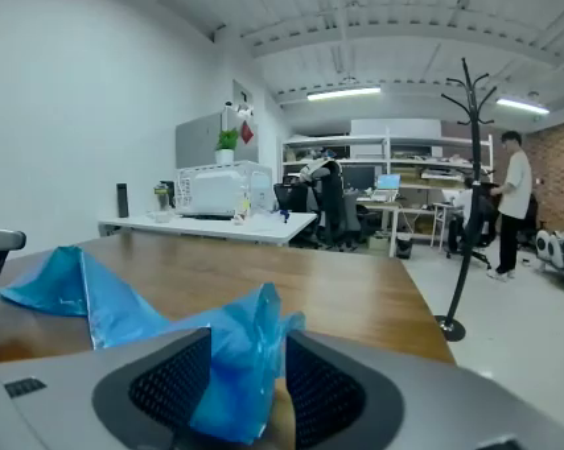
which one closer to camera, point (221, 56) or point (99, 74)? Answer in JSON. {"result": "point (99, 74)"}
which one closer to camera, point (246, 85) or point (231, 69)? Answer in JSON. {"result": "point (231, 69)"}
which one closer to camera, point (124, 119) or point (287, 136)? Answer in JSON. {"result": "point (124, 119)"}
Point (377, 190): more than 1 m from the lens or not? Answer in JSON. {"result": true}
